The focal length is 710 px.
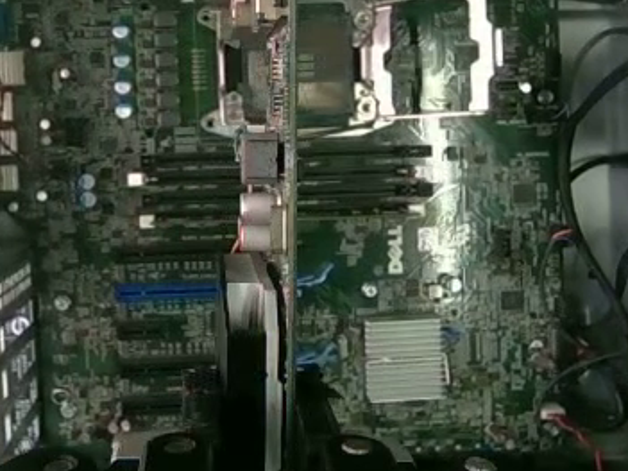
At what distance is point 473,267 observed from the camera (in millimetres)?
398

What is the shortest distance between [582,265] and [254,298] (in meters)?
0.316

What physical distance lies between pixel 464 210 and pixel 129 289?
0.184 meters

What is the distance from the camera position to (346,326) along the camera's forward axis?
0.391 m

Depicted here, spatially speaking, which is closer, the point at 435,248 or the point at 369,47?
the point at 369,47

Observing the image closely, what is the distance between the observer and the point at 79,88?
0.353 metres

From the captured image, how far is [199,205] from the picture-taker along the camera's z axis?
0.369 meters

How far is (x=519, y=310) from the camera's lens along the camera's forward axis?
15.92 inches

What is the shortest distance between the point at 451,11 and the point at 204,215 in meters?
0.170

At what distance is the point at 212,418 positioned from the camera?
0.414 feet

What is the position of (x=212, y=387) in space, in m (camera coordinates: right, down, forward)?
(-0.020, 0.030, 0.139)

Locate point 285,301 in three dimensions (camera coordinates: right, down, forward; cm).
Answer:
(-0.6, 1.3, 14.3)

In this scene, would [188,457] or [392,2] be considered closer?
[188,457]

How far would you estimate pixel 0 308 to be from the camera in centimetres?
29.9

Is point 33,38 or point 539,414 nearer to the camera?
point 33,38

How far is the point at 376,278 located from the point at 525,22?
0.159 m

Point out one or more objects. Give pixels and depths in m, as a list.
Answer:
- gpu (256, 276): 0.143 m

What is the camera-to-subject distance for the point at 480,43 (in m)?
0.333
